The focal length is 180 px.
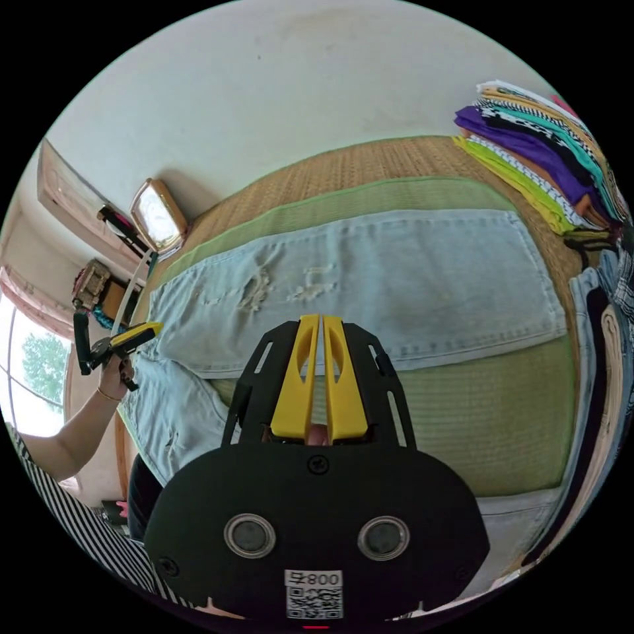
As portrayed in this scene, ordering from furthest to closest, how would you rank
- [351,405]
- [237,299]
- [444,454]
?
[237,299] → [444,454] → [351,405]

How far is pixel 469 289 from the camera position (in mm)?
189

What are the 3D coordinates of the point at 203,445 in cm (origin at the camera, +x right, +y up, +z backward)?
(-21.5, -22.7, -25.6)

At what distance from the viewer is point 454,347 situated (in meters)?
0.18

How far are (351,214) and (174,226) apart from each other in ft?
3.03

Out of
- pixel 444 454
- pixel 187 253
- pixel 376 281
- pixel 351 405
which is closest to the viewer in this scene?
pixel 351 405

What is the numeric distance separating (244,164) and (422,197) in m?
0.68

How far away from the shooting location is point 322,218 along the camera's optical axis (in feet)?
1.16

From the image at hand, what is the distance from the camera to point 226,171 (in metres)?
0.56

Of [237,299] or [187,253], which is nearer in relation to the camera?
[237,299]

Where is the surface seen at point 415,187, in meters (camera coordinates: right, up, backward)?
(0.195, 0.273, -0.289)

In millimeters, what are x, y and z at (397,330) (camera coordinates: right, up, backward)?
(93, -11, -212)

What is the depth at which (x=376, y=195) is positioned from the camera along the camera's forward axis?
0.32m

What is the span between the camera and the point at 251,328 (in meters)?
0.31

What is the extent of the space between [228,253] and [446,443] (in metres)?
0.58

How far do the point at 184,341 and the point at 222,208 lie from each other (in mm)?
616

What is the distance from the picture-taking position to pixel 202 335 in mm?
361

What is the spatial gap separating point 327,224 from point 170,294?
599 mm

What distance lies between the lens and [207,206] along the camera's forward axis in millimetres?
728

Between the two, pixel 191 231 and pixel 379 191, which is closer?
pixel 379 191

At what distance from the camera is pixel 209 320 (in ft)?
1.22

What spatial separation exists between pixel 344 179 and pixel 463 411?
52.1 centimetres
